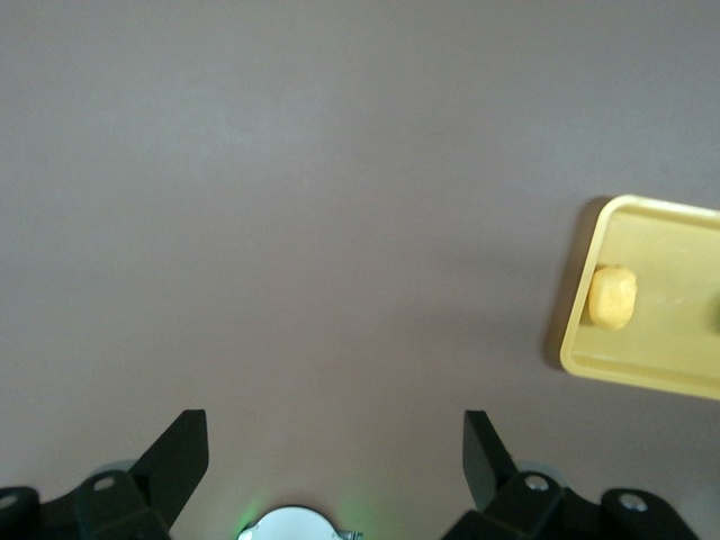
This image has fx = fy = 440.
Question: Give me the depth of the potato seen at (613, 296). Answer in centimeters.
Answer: 57.1

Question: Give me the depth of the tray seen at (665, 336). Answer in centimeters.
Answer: 62.2

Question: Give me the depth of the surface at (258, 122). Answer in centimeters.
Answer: 58.7

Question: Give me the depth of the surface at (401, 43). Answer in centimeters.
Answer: 56.1

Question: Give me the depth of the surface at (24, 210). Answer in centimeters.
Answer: 62.0

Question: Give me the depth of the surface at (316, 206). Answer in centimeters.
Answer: 60.9

